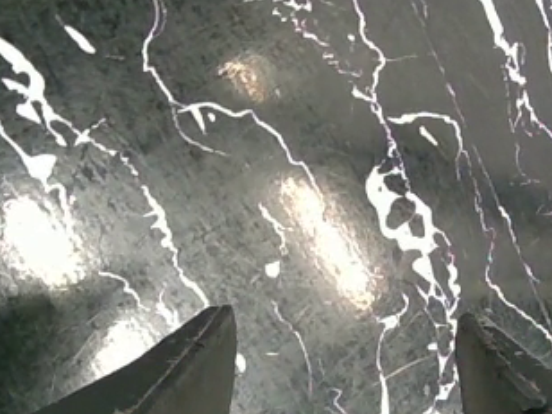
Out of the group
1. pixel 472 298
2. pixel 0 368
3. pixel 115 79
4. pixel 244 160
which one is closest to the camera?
pixel 0 368

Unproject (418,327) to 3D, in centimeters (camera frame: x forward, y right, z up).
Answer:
(28.0, 5.8, -4.9)

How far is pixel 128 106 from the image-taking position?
0.733ft

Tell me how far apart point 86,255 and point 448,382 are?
15.9 cm

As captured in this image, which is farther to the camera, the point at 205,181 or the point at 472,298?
the point at 472,298

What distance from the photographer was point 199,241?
23.3 centimetres

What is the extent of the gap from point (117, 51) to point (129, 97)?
0.01 metres

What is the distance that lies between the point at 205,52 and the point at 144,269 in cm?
7.4

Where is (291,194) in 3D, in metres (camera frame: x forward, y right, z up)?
(0.252, 0.006, 0.004)

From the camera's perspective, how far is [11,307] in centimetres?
20.3

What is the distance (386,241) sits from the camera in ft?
0.90

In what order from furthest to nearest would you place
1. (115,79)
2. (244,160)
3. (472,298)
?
(472,298) > (244,160) > (115,79)

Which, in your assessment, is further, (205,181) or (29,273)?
(205,181)

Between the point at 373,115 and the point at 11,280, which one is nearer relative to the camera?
the point at 11,280

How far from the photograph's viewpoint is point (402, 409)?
273mm

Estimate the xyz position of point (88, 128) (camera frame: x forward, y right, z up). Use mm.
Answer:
(217, -55, 23)

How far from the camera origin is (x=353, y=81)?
0.27 m

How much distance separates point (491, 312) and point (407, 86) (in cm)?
10.7

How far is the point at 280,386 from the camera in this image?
0.24 metres

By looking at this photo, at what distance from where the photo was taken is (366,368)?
0.27 m

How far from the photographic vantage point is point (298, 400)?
249mm

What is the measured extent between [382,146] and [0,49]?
0.452 feet

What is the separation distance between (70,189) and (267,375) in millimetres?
91
